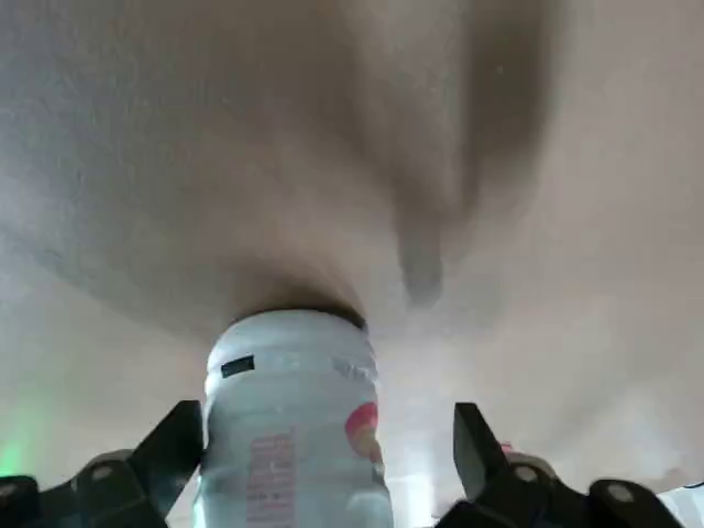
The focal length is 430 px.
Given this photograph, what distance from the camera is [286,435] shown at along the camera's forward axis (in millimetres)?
122

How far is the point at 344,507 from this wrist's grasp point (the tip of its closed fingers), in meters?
0.044

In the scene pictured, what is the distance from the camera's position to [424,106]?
0.090 meters

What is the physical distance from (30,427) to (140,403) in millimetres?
73

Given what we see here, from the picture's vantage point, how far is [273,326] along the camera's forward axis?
0.142 metres

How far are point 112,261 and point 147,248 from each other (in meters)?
0.013

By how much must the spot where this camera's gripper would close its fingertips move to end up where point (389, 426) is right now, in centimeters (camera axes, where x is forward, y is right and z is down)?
(12.2, 3.2, 5.1)

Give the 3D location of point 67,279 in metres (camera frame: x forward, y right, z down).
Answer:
(0.129, -0.087, 0.003)

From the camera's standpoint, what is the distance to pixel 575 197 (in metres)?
0.116

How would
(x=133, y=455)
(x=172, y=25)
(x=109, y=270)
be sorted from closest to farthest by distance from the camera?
(x=172, y=25) → (x=133, y=455) → (x=109, y=270)

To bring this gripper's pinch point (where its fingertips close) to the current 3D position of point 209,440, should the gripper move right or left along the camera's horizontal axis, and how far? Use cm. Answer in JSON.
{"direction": "left", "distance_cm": 3.6}

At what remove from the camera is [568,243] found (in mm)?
133

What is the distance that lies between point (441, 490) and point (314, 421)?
47.4 cm

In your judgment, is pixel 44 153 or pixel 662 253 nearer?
pixel 44 153

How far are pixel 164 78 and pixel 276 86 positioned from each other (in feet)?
0.070

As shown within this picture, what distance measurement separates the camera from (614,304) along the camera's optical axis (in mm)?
166

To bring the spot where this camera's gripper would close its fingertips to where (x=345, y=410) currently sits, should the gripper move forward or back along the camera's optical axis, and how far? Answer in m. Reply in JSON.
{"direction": "back", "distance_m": 0.026}

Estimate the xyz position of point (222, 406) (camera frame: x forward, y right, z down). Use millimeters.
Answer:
(131, -40, 42)

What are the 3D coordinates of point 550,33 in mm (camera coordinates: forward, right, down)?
(79, 37, -45)

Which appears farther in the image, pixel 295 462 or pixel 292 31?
pixel 295 462

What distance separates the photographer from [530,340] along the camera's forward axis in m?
0.188

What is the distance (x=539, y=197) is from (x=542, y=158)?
1.4 centimetres

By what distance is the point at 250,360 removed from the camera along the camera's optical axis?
0.445ft

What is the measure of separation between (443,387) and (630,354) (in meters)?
0.094

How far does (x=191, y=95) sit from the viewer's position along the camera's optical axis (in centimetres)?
8.4

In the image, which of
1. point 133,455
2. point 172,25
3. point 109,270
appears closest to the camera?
point 172,25

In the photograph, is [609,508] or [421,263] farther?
[421,263]
